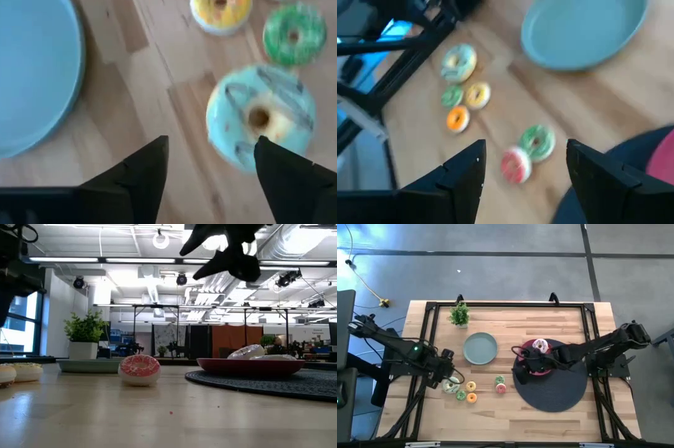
Operator: Across and up/down, how far is the tiny yellow donut located at 220,9 from where the TCP is pointing? Roughly is fine. Don't use digits.
Robot: one centimetre right; eight centimetres up
Operator: Advance the TCP 3 centimetres along its approach direction: would it remain short of the tiny green donut located at 294,33?
Robot: yep
Operator: What left-right and up-down translation of the end effector aligns it with the tiny green donut located at 294,33, leaving depth alone? Roughly is fine. Don't use digits.
Robot: six centimetres right; six centimetres up
